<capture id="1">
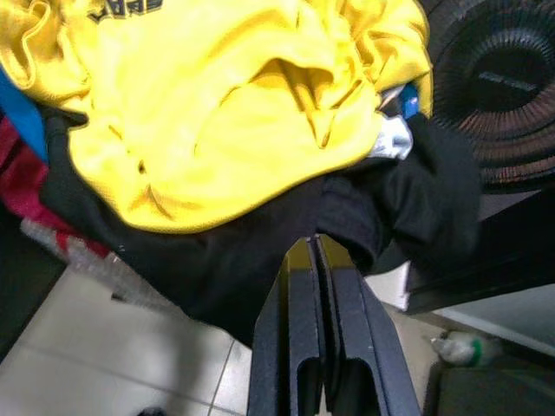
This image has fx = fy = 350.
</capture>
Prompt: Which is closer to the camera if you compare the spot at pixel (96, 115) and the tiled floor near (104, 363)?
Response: The spot at pixel (96, 115)

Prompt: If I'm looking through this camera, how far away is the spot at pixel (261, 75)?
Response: Approximately 8.9 inches

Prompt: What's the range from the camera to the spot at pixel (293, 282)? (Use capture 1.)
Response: Approximately 3.3 inches

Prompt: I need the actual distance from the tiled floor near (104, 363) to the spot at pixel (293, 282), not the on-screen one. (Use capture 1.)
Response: Approximately 27.4 inches

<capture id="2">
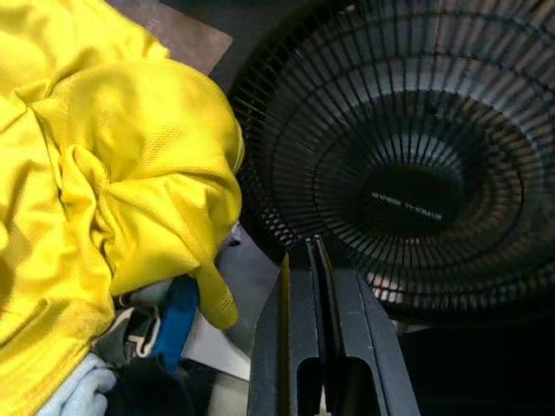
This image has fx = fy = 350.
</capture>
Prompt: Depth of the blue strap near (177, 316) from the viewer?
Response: Approximately 5.9 inches

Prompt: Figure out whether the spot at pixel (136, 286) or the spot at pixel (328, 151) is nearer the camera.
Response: The spot at pixel (136, 286)

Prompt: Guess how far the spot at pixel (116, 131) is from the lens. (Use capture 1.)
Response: Approximately 7.9 inches

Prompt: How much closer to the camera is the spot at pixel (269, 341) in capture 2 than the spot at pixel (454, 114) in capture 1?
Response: 15.3 inches

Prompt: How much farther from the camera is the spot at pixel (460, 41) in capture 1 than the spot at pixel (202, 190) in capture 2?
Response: 9.9 inches

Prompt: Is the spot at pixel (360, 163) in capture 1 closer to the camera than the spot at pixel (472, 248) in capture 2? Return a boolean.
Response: True

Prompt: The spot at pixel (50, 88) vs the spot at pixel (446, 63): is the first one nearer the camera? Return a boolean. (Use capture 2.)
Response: True

